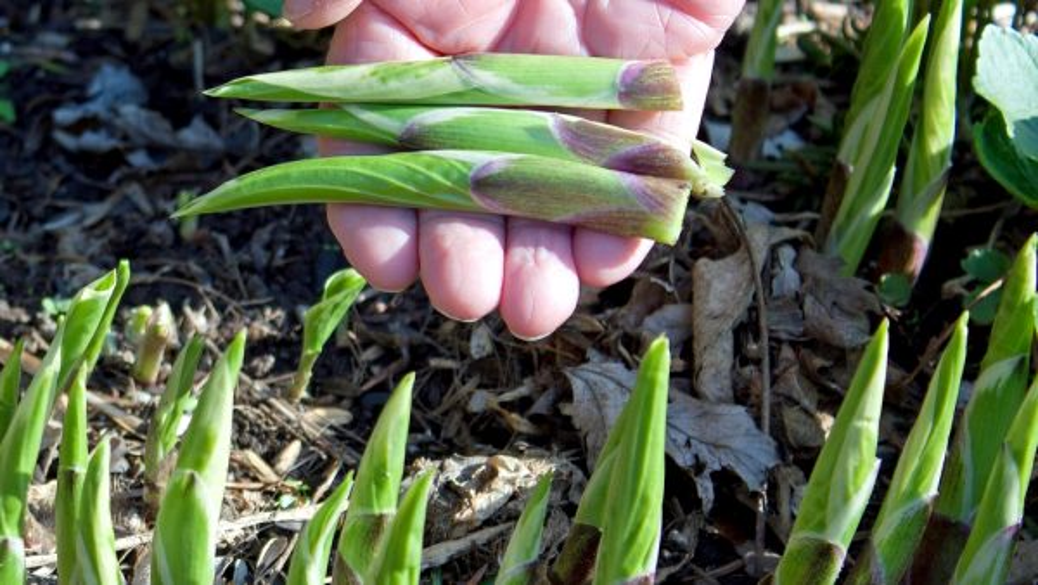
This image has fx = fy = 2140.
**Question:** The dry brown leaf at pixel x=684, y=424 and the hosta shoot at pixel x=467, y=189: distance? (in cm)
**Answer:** Approximately 8.8 centimeters.

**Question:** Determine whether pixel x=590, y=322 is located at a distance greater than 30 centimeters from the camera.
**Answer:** Yep.

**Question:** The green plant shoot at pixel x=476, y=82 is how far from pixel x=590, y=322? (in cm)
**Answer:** Approximately 8.0 centimeters.

